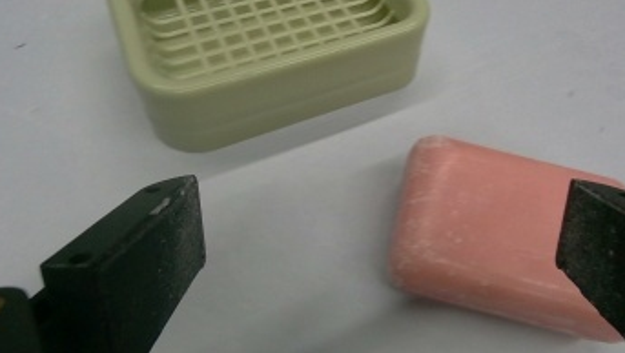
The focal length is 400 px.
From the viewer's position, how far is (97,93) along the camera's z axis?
0.176 meters

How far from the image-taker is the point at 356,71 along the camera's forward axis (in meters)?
0.160

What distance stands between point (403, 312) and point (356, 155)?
64 mm

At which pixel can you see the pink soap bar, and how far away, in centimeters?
(491, 233), 11.7 centimeters

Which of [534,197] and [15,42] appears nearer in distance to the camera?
[534,197]

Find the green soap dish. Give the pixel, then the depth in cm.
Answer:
[265,39], 17.1 cm

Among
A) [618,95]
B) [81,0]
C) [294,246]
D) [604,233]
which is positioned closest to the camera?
[604,233]

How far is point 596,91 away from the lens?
0.603 feet

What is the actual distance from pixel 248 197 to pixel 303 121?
4.1 cm

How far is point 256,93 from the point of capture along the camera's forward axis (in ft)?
0.484

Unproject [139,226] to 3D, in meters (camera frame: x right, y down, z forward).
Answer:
(-0.029, 0.009, 0.070)

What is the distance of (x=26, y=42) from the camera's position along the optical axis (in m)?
0.189

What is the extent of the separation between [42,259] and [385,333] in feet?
0.389

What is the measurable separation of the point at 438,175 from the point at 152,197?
86 millimetres

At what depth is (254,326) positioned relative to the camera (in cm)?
13.1

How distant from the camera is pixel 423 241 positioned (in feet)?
0.384

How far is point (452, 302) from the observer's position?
0.122 metres

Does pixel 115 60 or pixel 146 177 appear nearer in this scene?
pixel 146 177

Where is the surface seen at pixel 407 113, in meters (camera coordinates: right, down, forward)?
(0.043, -0.028, 0.174)
